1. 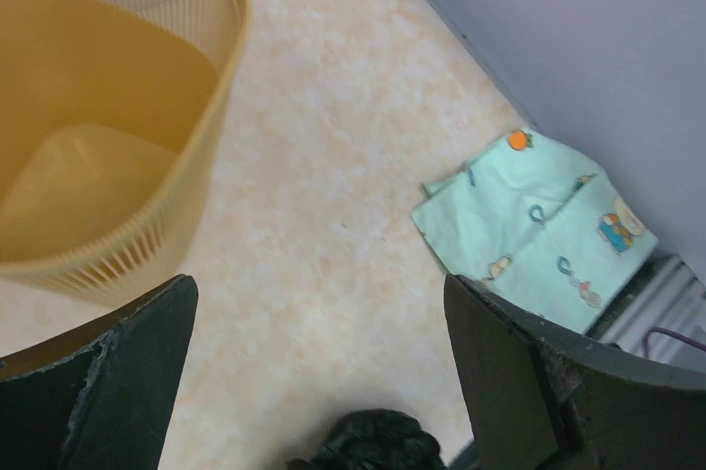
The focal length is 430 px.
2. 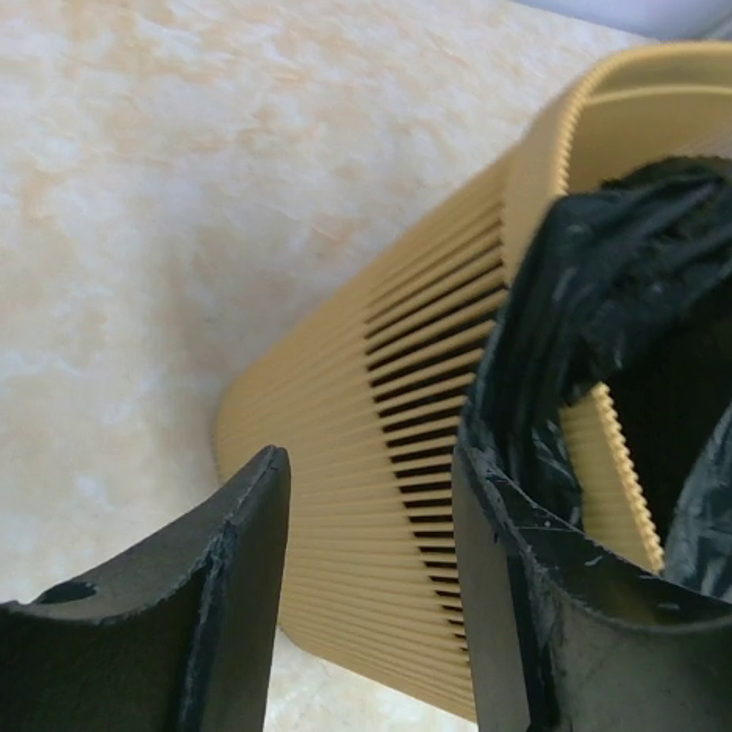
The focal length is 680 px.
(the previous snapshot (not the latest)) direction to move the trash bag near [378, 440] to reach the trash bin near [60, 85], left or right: left
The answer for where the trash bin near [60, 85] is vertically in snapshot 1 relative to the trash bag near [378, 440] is up.
